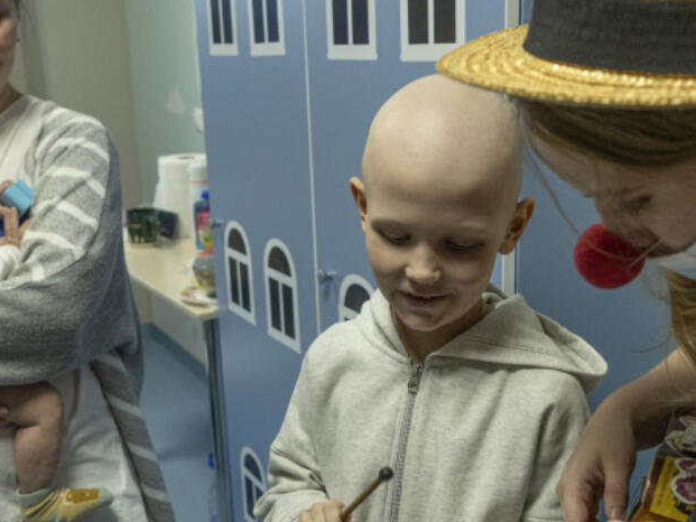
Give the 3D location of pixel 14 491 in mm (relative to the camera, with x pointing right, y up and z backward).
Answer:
(-467, -321, -1226)

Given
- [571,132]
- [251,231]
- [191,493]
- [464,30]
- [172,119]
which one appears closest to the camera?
[571,132]

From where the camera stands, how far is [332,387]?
110 cm

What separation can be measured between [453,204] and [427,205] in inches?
1.0

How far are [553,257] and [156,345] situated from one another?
3758 mm

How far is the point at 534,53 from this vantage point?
2.34 feet

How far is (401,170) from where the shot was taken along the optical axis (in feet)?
3.05

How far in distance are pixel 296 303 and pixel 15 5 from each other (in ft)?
2.46

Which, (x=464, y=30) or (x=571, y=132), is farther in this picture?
(x=464, y=30)

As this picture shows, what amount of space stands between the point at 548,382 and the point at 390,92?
589mm

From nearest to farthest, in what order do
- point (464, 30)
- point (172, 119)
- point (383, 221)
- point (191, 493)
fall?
1. point (383, 221)
2. point (464, 30)
3. point (191, 493)
4. point (172, 119)

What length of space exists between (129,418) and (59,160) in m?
0.39

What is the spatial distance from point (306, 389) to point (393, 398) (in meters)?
0.12

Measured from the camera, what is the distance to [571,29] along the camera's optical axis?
0.66 m

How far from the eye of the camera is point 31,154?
1315mm

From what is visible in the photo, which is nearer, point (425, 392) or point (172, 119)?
point (425, 392)

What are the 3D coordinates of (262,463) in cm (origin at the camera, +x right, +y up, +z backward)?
(-20, -47, -207)

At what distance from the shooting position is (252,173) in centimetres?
192

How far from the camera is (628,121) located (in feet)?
2.17

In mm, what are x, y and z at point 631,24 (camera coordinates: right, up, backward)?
(189, 157, -628)

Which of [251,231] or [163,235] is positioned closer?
[251,231]

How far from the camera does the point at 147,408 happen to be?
395cm

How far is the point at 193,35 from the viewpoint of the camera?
372 centimetres
